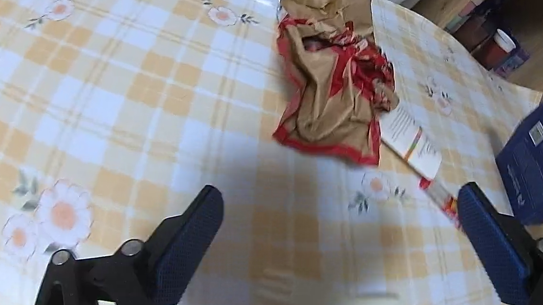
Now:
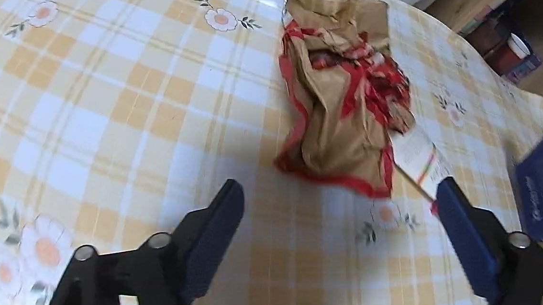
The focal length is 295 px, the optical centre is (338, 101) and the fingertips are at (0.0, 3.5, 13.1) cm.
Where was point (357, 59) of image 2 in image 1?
[344, 44]
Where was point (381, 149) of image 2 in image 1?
[368, 123]
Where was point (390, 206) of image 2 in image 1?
[380, 179]
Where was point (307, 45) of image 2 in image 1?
[300, 33]
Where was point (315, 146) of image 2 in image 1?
[308, 117]
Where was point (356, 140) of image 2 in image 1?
[344, 113]
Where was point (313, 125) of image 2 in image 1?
[307, 100]
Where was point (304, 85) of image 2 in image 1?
[298, 66]
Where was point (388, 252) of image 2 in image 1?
[380, 220]
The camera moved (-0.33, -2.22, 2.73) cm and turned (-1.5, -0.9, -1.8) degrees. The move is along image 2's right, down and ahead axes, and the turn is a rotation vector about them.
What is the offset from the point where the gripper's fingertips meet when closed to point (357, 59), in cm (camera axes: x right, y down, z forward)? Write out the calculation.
Match in image 1: (344, 44)
Lens distortion: small
Corrected for the turn = (344, 44) rotated by (1.5, 0.9, 1.8) degrees = (351, 36)
Disparity in y = 36 - 59 = -23 px
Pixels from centre = 36 - 101 = -65 px
Depth = (focal length * move down - pixels from centre * move ahead) / disparity = (295 * (-2.22) - (-65) * 2.73) / (-23) = (-654.9 - (-177.45)) / (-23) = -477.45 / (-23) = 20.8 cm
Right of the camera = (x - centre x) * depth / focal length = (357 - 338) * 20.8 / 295 = 1.3 cm
Down from the camera = (y - centre y) * depth / focal length = (59 - 101) * 20.8 / 295 = -3.0 cm
Offset = (right, down, depth) - fingertips = (1.3, -3.0, 20.8) - (0.0, 3.5, 13.1) = (1.3, -6.5, 7.7) cm
Between the fingers? no
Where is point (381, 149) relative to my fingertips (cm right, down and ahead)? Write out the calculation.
Match in image 1: (368, 123)
Lens distortion: small
Corrected for the turn = (368, 123) rotated by (1.5, 0.9, 1.8) degrees = (372, 116)
Disparity in y = 116 - 149 = -33 px
Pixels from centre = 116 - 101 = 15 px
Depth = (focal length * move down - pixels from centre * move ahead) / disparity = (295 * (-2.22) - 15 * 2.73) / (-33) = (-654.9 - 40.95) / (-33) = -695.85 / (-33) = 21.1 cm
Right of the camera = (x - centre x) * depth / focal length = (381 - 338) * 21.1 / 295 = 3.1 cm
Down from the camera = (y - centre y) * depth / focal length = (149 - 101) * 21.1 / 295 = 3.4 cm
Offset = (right, down, depth) - fingertips = (3.1, 3.4, 21.1) - (0.0, 3.5, 13.1) = (3.1, -0.1, 8.0) cm
Between the fingers? no
